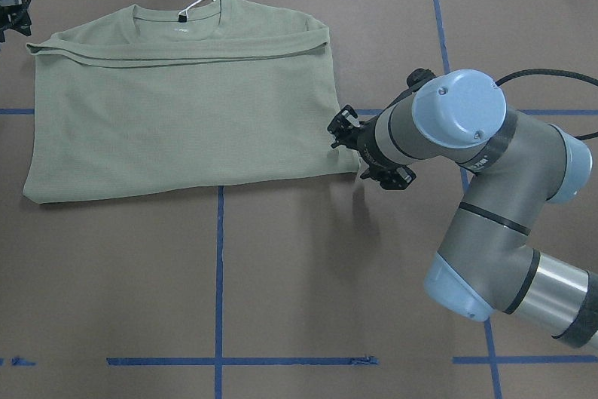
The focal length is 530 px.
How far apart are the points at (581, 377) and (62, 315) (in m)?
0.76
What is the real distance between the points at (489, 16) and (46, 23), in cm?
81.5
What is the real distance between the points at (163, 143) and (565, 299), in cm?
58.8
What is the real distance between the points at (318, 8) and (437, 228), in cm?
45.1
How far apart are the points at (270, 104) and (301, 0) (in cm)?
23.1
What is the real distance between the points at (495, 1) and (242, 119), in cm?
53.4
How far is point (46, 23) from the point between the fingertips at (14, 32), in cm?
15.3
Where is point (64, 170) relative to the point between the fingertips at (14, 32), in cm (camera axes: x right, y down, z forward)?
7.2, 21.3, 1.6
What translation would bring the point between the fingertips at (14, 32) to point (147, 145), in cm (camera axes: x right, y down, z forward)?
19.9, 17.3, 4.4
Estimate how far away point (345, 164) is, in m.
0.84
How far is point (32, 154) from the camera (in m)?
0.86
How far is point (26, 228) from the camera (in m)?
0.82
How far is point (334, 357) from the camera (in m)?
0.76
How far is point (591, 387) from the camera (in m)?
0.75
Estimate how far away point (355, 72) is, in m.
0.93
